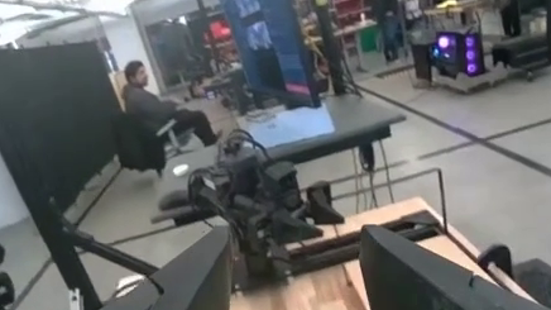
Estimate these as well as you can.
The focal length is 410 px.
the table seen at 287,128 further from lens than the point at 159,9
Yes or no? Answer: no
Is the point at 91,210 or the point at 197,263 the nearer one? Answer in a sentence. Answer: The point at 197,263 is in front.
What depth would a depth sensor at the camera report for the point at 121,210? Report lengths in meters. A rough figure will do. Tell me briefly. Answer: 3.9 m or so.
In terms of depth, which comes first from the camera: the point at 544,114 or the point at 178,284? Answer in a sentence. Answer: The point at 178,284 is closer to the camera.
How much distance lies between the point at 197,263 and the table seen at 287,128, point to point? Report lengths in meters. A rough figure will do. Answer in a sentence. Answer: The distance is about 1.3 m.
